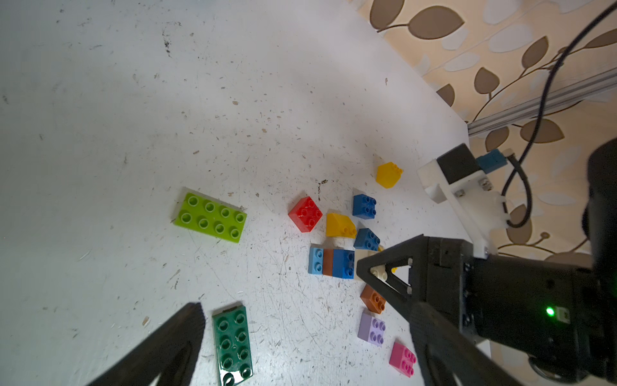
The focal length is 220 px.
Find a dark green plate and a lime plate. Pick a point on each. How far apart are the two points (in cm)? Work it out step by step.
Dark green plate: pixel (232, 344), depth ≈ 21.0 cm
Lime plate: pixel (210, 217), depth ≈ 21.7 cm
Gap across the image ≈ 11.8 cm
Depth gap = 21.7 − 21.0 = 0.7 cm
Straight-line distance = √(gap across the image² + depth gap²) = √(11.8² + 0.7²) = 11.8 cm
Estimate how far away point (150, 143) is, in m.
0.21
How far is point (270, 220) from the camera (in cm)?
26.4
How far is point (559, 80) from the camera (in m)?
0.57
